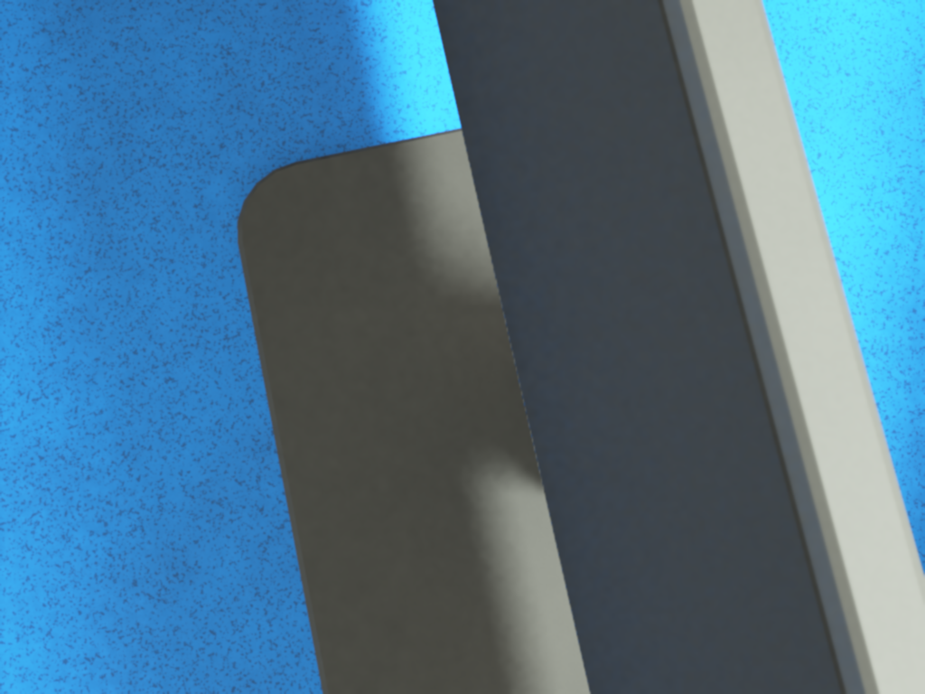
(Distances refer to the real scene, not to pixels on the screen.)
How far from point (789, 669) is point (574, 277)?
0.138 meters

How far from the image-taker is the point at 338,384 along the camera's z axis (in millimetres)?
597

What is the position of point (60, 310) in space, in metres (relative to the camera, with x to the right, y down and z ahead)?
(-0.141, -0.013, 0.616)

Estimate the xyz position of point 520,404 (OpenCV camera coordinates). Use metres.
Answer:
(0.020, 0.020, 0.594)

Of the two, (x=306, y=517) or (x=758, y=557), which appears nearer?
(x=758, y=557)

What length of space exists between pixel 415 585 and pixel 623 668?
0.207 m

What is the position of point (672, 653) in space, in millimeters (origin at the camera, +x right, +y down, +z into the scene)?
(35, 50, 287)

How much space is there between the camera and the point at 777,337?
16.5cm

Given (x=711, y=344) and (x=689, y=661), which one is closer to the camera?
(x=711, y=344)

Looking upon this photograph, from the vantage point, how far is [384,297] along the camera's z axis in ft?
1.984

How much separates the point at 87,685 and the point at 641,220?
16.07 inches

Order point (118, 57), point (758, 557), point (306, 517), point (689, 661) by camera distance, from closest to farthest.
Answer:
point (758, 557)
point (689, 661)
point (306, 517)
point (118, 57)

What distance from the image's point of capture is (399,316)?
60.3 centimetres

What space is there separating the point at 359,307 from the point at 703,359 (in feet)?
1.340

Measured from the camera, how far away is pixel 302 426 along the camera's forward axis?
594 millimetres

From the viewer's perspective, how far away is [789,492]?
0.556 ft

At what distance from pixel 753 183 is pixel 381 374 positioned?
434 mm

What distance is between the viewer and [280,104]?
634 mm

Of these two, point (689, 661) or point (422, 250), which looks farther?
point (422, 250)

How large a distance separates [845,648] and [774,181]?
0.146ft

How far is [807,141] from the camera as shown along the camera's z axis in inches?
24.71

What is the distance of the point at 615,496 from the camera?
0.323m

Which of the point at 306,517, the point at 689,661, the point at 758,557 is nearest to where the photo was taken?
the point at 758,557
